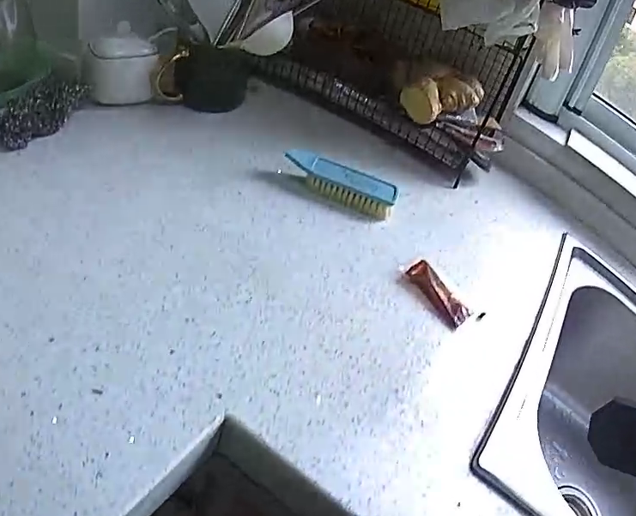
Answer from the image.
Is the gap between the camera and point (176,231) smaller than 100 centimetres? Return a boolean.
true
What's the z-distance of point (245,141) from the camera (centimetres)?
55.5 centimetres
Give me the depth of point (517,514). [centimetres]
31.6 centimetres
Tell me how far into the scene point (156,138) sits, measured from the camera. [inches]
20.5 inches
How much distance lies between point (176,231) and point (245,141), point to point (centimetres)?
17.5 centimetres
